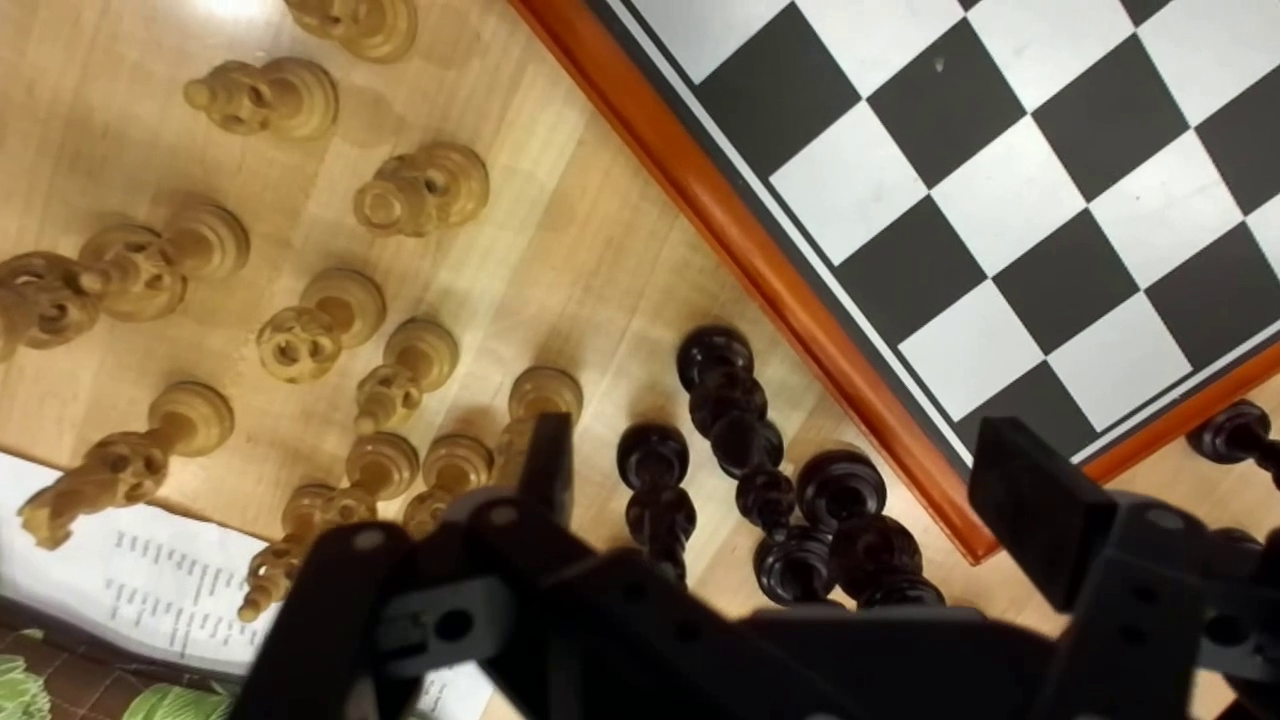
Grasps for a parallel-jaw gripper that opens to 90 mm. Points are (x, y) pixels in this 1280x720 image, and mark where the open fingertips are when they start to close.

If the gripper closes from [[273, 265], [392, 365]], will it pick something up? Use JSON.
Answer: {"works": false, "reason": "blocked"}

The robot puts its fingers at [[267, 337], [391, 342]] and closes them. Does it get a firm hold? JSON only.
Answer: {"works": false, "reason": "blocked"}

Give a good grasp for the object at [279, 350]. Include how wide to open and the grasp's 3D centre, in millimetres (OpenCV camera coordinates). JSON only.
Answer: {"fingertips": [[311, 397], [342, 250]], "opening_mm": 58, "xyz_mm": [-112, -12, 262]}

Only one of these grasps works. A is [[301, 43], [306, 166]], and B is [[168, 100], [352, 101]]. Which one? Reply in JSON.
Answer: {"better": "B", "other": "slips"}

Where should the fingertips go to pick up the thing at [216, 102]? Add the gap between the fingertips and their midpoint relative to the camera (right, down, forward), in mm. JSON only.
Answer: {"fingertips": [[255, 36], [259, 160]], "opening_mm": 36, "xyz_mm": [-118, -81, 227]}

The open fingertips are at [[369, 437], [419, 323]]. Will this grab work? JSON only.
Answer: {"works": true}

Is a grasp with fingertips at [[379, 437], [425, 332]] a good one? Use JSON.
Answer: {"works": true}

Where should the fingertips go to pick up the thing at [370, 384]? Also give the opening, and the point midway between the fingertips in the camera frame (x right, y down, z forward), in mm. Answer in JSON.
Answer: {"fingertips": [[374, 454], [428, 311]], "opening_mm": 59, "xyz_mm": [-84, 9, 257]}

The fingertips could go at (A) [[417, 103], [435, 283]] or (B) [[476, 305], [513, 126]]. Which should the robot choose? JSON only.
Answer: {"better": "A", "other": "misses"}

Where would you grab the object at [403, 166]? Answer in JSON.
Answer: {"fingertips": [[385, 118], [453, 261]]}

